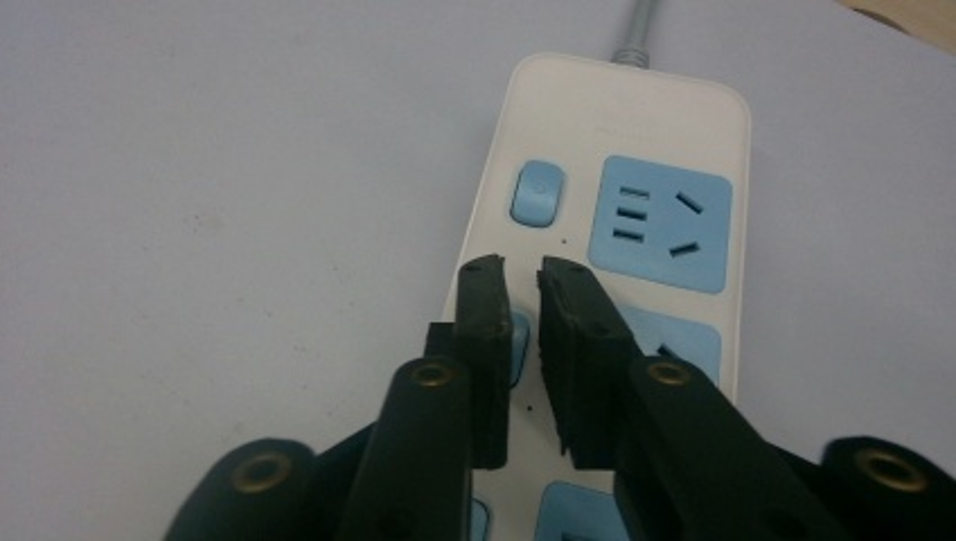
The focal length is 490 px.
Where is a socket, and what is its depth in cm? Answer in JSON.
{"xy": [666, 222], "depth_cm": 12.4}
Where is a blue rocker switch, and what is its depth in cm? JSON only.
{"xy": [537, 192], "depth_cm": 12.7}
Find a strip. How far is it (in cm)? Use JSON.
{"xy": [666, 145], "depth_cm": 13.3}
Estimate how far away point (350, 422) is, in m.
0.136
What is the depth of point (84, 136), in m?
0.174
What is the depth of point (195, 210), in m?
0.162
